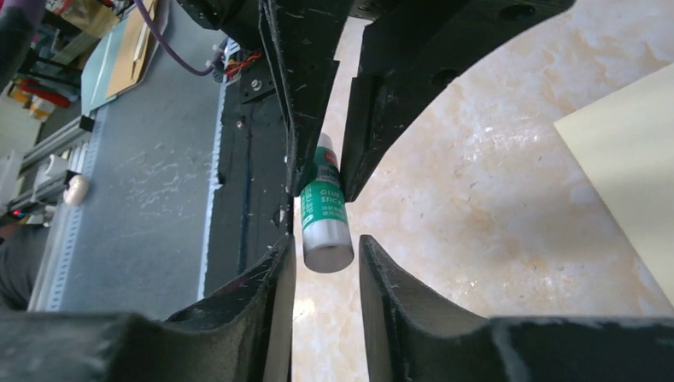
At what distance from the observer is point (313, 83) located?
11.2cm

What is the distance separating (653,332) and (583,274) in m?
0.237

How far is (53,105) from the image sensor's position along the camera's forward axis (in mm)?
3648

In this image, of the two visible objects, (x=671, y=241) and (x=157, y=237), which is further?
(x=157, y=237)

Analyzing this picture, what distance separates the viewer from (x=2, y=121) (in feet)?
12.199

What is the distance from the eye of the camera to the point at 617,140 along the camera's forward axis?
0.239m

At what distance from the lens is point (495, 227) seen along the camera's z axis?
0.267 meters

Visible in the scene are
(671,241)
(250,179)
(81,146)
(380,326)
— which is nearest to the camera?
(380,326)

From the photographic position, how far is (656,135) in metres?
0.229

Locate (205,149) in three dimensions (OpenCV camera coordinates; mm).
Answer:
(-176, -56, 494)

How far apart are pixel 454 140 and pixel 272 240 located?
205mm

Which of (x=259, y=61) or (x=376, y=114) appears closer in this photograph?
(x=376, y=114)

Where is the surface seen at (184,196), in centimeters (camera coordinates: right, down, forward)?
(-20.2, 0.7, 48.8)

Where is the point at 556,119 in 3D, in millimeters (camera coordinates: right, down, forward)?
(159, -52, 266)

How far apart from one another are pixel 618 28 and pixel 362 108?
0.237 m

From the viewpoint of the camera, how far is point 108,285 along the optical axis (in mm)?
524

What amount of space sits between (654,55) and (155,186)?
56.3 cm

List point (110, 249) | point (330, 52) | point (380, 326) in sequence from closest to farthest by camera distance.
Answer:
point (380, 326) < point (330, 52) < point (110, 249)

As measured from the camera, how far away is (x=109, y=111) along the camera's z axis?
71.3cm

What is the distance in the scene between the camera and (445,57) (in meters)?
0.103

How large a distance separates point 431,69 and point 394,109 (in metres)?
0.020

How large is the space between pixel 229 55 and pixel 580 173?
0.466m

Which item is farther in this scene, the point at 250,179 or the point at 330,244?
the point at 250,179
